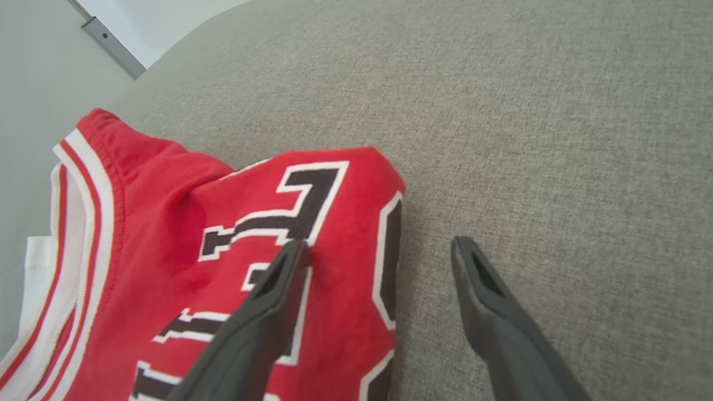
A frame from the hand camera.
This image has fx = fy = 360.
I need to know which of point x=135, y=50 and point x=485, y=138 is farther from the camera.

point x=135, y=50

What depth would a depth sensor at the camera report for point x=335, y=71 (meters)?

0.194 metres

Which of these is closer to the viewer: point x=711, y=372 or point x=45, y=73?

point x=711, y=372

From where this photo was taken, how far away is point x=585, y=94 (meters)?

0.116 metres

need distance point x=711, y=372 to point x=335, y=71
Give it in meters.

0.185 metres

